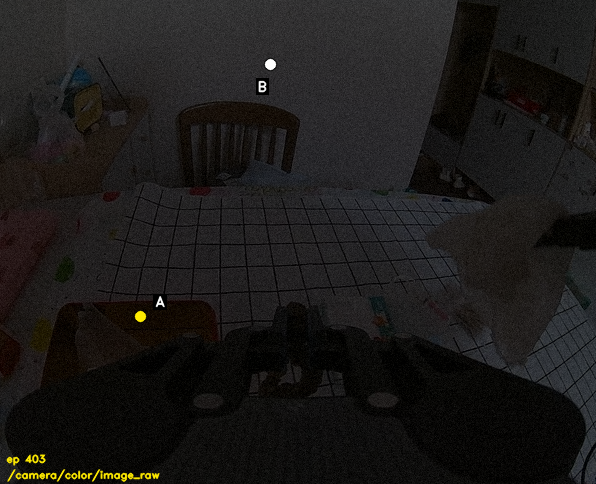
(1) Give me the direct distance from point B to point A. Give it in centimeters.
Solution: roughly 105.0 centimeters
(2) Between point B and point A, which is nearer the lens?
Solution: point A
